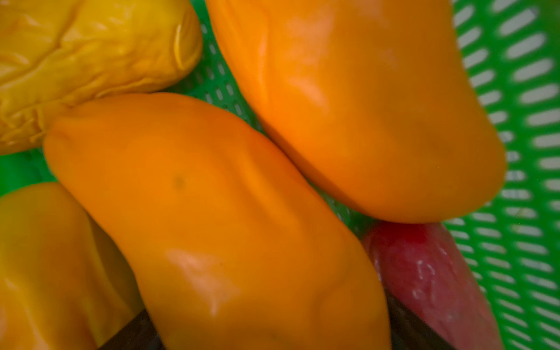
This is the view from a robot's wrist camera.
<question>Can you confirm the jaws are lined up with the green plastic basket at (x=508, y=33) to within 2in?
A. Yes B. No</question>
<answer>B.</answer>
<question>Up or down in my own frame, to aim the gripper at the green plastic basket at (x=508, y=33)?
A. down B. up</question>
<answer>B.</answer>
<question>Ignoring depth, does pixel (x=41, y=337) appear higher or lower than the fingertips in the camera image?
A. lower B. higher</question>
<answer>A.</answer>
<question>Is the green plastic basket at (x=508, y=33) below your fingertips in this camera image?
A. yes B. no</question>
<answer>B.</answer>
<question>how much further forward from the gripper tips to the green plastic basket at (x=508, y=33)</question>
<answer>0.010m</answer>
